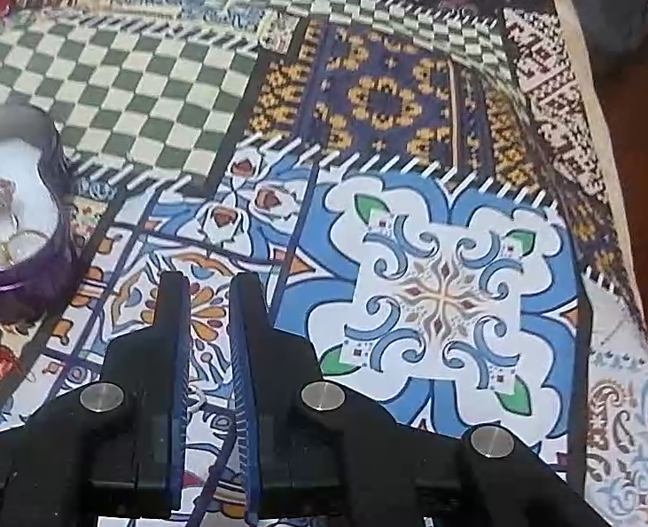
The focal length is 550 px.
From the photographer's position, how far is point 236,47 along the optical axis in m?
0.297

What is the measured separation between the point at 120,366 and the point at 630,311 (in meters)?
0.253

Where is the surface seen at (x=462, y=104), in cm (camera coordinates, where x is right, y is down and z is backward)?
(8.4, -8.9, -30.7)

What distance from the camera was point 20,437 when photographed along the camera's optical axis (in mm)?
65

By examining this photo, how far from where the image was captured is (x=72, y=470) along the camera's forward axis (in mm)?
62

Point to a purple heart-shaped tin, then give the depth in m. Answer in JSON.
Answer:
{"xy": [5, 278], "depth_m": 0.178}

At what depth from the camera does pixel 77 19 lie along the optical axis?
0.962 feet

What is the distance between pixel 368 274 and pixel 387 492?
0.169 m

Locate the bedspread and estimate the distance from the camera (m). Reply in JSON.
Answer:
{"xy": [439, 298], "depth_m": 0.229}

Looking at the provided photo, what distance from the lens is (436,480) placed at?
7.3 centimetres

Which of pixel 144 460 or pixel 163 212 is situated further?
pixel 163 212

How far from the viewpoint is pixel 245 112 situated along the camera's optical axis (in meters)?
0.278

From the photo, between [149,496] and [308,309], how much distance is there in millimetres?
156

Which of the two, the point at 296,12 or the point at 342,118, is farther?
the point at 296,12

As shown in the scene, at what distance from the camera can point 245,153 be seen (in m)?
0.263

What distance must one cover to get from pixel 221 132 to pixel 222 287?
3.55 inches

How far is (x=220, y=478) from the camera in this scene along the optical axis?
17.3cm

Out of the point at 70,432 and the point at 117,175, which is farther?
the point at 117,175

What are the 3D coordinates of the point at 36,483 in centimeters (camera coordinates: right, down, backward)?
(-3.4, 3.0, -5.8)
